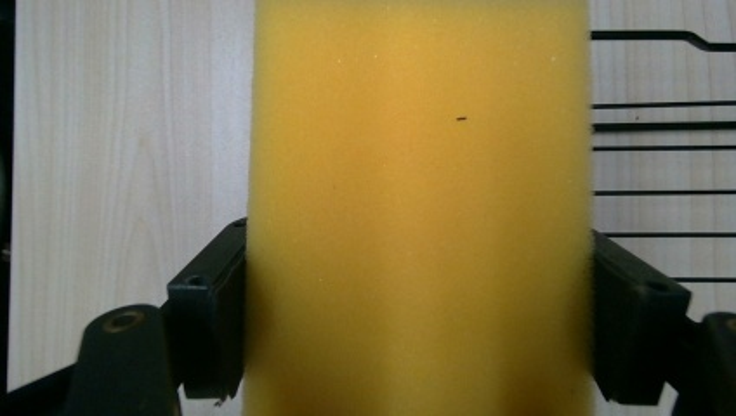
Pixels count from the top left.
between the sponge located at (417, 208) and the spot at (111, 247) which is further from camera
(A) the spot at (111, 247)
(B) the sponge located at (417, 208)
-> A
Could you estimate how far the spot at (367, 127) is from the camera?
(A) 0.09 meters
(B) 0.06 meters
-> B
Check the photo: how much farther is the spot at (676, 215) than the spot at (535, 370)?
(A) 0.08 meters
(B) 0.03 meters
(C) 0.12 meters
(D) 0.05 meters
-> C
